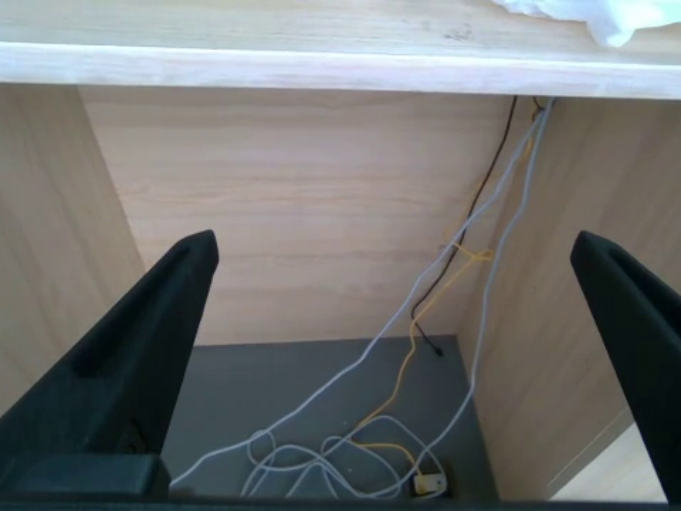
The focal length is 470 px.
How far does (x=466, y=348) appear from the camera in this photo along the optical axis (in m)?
1.15

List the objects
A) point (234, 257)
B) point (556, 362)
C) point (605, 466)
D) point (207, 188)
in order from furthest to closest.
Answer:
point (234, 257)
point (207, 188)
point (556, 362)
point (605, 466)

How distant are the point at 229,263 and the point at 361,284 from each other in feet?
0.96

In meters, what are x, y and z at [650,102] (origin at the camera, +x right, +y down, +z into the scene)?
(0.365, -0.180, 0.542)

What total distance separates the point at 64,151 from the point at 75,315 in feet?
0.77

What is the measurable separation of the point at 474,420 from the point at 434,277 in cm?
34.8

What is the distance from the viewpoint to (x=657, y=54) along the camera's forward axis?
26.3cm

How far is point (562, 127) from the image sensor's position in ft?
2.34

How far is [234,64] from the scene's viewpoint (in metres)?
0.24

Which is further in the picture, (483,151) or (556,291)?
(483,151)

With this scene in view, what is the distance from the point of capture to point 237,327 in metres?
1.15

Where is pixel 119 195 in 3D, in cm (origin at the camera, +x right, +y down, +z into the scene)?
(-39.0, -10.5, 85.5)

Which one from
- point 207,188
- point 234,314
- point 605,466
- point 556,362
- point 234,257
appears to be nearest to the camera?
point 605,466

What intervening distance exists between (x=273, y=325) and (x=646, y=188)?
0.84m

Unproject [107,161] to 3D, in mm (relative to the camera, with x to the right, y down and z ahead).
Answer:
(-388, -156, 805)

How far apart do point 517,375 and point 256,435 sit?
1.864ft

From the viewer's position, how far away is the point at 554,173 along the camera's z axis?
2.428 feet

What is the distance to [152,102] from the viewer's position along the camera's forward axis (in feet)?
2.44

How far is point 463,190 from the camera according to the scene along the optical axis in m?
0.90

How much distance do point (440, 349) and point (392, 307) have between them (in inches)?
6.98

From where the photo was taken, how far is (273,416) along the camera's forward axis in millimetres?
1062

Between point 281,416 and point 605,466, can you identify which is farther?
point 281,416

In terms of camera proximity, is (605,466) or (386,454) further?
(386,454)
